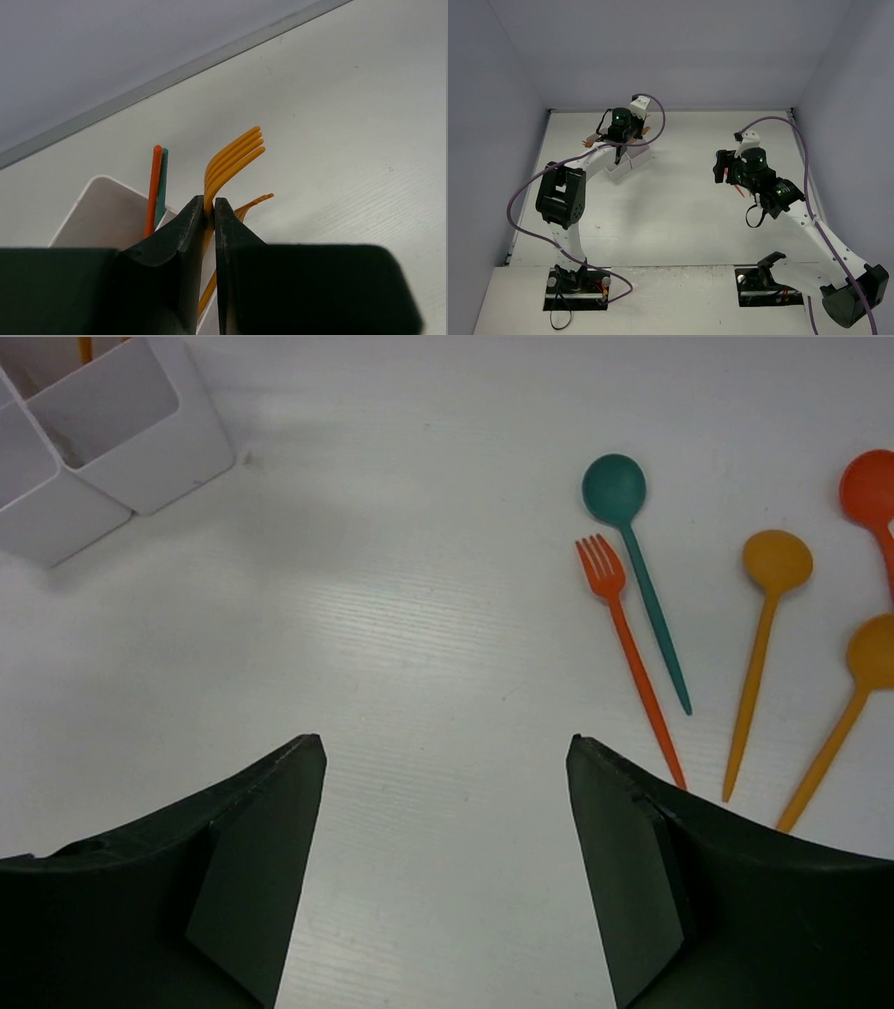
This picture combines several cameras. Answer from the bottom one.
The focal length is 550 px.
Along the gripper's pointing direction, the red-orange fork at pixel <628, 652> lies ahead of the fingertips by 16 centimetres.
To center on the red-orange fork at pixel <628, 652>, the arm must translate right.
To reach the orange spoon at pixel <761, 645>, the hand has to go right.
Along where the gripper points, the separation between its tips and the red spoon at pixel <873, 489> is 23 centimetres.
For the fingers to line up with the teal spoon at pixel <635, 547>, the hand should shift 13 centimetres right.
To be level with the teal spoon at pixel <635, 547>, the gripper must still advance 21 centimetres.
